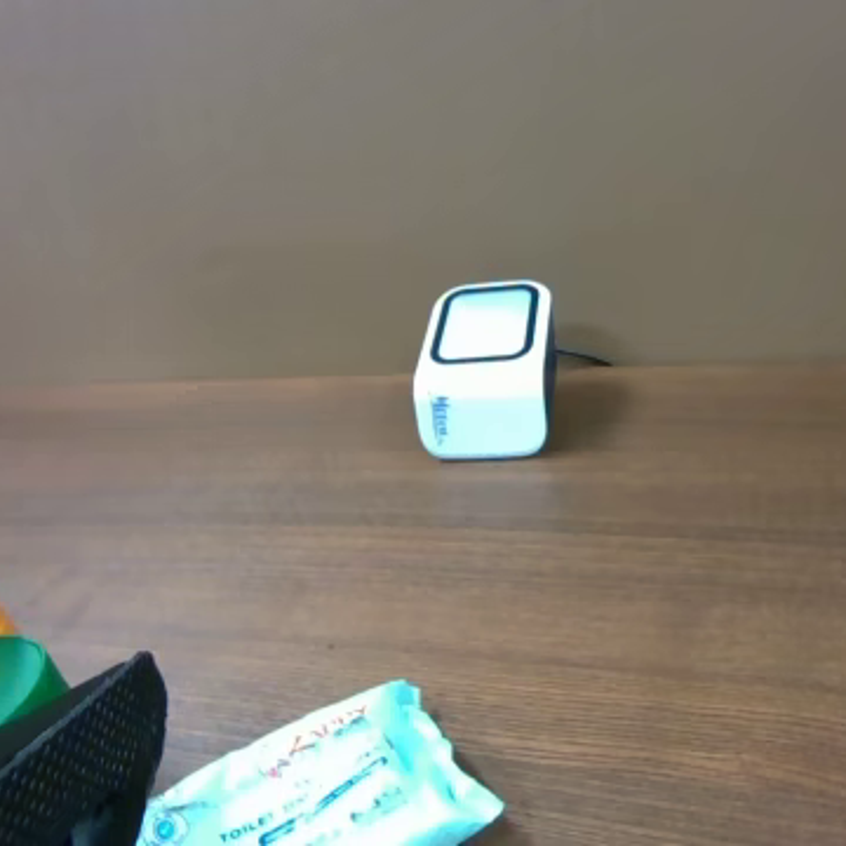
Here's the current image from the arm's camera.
If you scanned the image starting at its right edge, which would you reach last, the teal wipes packet at (348, 779) or the white barcode scanner?
=> the teal wipes packet
If the white barcode scanner were pushed straight away from the teal wipes packet at (348, 779), which way would it move from the camera's view, left or right?
=> right
With fake shallow focus locked on the nearest part of the scene, which of the teal wipes packet at (348, 779) or the white barcode scanner would look crisper?
=> the teal wipes packet
Which of the teal wipes packet at (348, 779) or the white barcode scanner survives longer if the picture is cropped upward from its bottom?
=> the white barcode scanner
